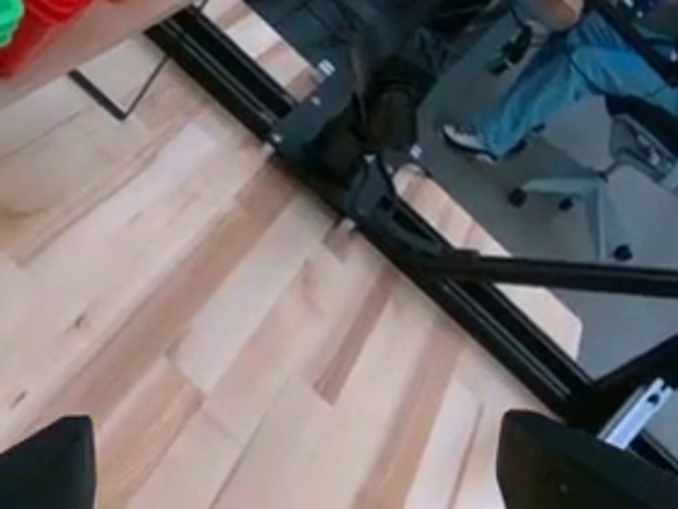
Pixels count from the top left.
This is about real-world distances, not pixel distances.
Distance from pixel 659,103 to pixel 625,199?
Around 0.42 m.
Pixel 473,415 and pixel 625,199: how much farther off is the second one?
Pixel 625,199 is farther by 2.36 m.
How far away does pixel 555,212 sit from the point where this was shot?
Around 3.37 m.
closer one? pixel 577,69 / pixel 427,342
That would be pixel 427,342.
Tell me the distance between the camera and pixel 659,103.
Somewhere near 2.84 m.
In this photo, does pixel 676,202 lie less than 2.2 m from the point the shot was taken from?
nope
